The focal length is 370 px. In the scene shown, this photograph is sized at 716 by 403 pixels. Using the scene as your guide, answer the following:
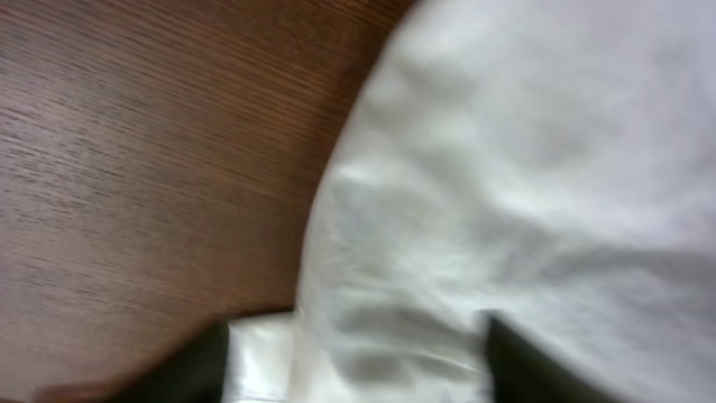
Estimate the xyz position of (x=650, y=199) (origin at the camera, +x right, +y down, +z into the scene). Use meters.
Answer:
(0.115, -0.001, 0.141)

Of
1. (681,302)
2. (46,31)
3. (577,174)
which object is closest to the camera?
(46,31)

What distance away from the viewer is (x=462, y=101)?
12.1cm

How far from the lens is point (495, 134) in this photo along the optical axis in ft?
0.417

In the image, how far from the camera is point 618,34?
0.111m

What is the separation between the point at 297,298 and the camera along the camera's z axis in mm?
169

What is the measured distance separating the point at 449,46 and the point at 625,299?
0.149 m

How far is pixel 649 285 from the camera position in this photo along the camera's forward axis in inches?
6.56

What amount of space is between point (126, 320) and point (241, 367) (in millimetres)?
62

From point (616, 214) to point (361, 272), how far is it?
106 mm

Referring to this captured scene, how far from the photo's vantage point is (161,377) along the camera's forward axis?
0.203ft

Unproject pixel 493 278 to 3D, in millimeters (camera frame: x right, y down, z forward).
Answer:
(60, 35, 162)

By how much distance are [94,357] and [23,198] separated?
3.85 inches

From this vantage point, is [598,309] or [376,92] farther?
[598,309]

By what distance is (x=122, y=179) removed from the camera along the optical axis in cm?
13.7

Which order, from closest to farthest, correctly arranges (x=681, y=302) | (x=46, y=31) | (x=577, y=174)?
(x=46, y=31)
(x=577, y=174)
(x=681, y=302)

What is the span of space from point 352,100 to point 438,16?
3.6 centimetres

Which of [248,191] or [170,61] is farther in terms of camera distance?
[248,191]

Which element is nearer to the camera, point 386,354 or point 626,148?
point 626,148

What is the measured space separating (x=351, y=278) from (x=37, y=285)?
5.62 inches

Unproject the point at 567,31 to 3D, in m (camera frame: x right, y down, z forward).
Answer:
(0.064, -0.052, 0.110)

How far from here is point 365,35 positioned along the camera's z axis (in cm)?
11.2

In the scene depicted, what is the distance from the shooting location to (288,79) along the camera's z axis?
0.119 metres
